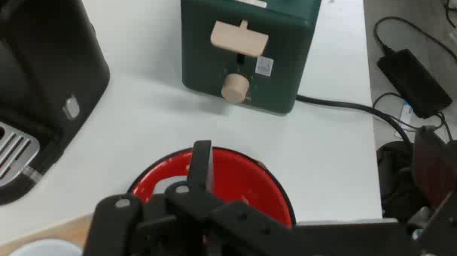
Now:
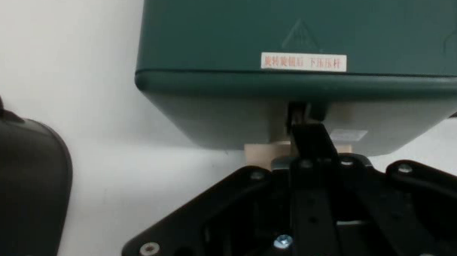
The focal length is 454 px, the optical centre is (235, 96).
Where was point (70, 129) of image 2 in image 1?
[111, 63]
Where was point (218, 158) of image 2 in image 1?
[193, 97]
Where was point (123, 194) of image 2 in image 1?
[132, 101]
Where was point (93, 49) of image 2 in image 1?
[137, 28]
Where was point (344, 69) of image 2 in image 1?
[265, 7]
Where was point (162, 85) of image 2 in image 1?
out of view
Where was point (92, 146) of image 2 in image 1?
[121, 74]
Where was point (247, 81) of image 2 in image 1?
[226, 3]
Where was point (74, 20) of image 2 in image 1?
[130, 12]
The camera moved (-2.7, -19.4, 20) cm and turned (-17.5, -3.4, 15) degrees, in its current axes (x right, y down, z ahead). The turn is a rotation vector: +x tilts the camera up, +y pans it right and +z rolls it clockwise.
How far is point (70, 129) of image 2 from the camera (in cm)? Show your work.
Same point in image 1: (111, 63)
Lens distortion: small
Without the rotation = (111, 63) rotated by (17.5, 3.4, -15) degrees = (110, -48)
Disparity in y = -48 − 129 = -177 px
Pixels from centre = -48 − 96 = -144 px
Depth = (focal length × move down − pixels from centre × move ahead) / disparity = (454 × (-19.4) − (-144) × 20) / (-177) = (-8807.6 − (-2880)) / (-177) = -5927.6 / (-177) = 33.5 cm
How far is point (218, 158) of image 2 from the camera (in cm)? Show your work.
Same point in image 1: (193, 97)
Lens distortion: small
Without the rotation = (193, 97) rotated by (17.5, 3.4, -15) degrees = (202, -36)
Disparity in y = -36 − 158 = -194 px
Pixels from centre = -36 − 96 = -132 px
Depth = (focal length × move down − pixels from centre × move ahead) / disparity = (454 × (-19.4) − (-132) × 20) / (-194) = (-8807.6 − (-2640)) / (-194) = -6167.6 / (-194) = 31.8 cm
